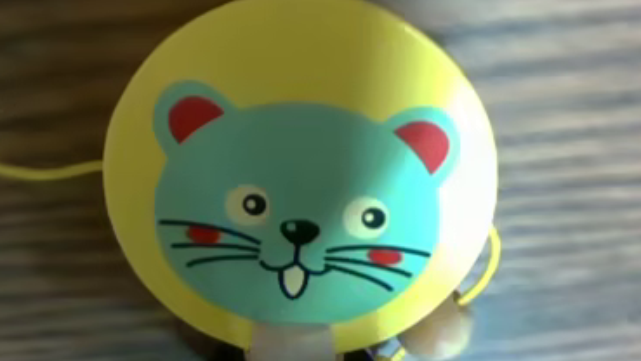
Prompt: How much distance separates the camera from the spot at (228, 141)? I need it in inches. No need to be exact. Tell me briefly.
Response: In camera coordinates, the spot at (228, 141) has a depth of 3 in.

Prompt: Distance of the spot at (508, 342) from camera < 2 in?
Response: no

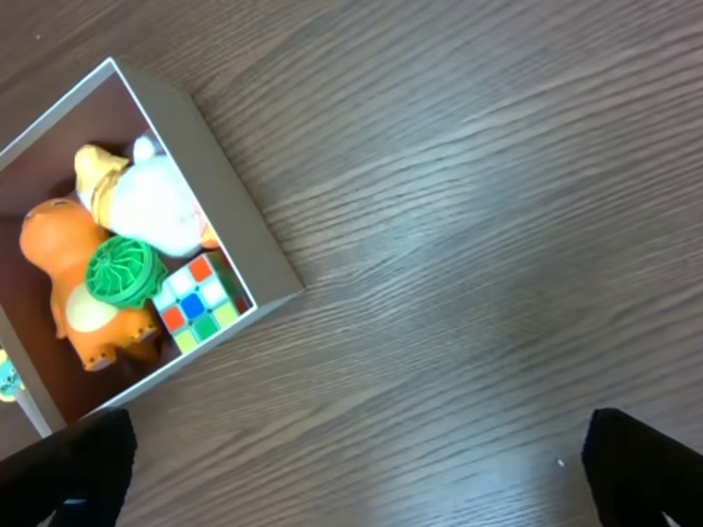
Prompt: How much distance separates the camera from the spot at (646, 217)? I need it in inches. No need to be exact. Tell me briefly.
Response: In camera coordinates, the spot at (646, 217) has a depth of 13 in.

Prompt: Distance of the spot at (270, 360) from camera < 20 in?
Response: yes

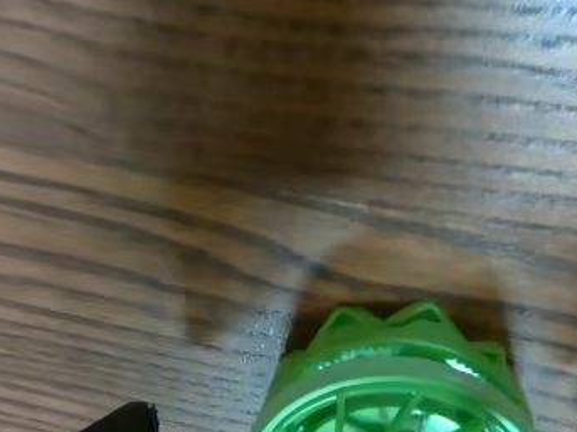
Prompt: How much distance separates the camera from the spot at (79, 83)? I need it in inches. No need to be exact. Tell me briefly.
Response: In camera coordinates, the spot at (79, 83) has a depth of 4 in.

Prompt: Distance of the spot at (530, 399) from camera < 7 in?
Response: yes

